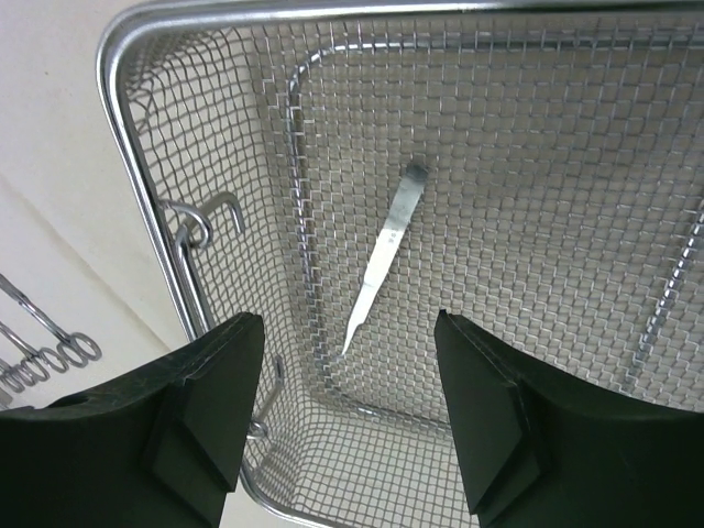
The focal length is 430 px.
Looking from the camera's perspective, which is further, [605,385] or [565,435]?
[605,385]

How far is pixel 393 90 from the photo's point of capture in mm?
159

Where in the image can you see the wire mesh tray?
(550, 165)

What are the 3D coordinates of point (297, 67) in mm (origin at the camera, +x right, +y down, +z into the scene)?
(-20, -74, 165)

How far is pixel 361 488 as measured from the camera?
9.75 inches

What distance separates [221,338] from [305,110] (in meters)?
0.102

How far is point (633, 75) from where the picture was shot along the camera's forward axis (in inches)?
5.26

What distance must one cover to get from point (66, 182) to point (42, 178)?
0.71 inches

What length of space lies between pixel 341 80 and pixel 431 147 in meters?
0.042

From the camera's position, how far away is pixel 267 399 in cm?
21.6

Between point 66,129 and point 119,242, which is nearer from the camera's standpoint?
point 66,129

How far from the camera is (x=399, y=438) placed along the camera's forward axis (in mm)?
274

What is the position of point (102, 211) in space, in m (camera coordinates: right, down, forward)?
(-0.141, -0.029, 0.246)

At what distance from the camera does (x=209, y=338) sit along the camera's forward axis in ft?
0.369

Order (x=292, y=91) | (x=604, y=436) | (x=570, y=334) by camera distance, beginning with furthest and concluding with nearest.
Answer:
(x=570, y=334) > (x=292, y=91) > (x=604, y=436)

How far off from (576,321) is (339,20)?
0.162 m

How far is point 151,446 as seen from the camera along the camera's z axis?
6.7 cm

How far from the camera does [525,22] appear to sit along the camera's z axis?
134 millimetres
